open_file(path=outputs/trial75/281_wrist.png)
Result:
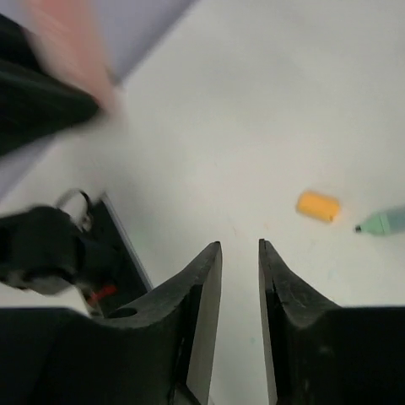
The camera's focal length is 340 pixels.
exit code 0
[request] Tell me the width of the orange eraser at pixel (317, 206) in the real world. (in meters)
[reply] approximately 0.027 m
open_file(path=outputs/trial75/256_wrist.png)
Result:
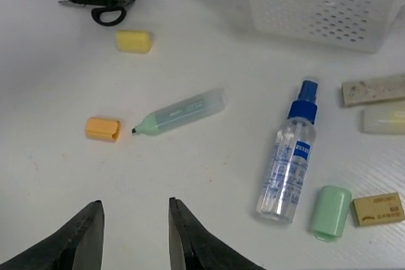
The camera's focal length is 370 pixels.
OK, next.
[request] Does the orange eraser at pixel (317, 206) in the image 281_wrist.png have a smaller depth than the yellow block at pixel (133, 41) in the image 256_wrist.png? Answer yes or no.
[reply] yes
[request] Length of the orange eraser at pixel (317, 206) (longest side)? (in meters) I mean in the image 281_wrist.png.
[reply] approximately 0.047 m
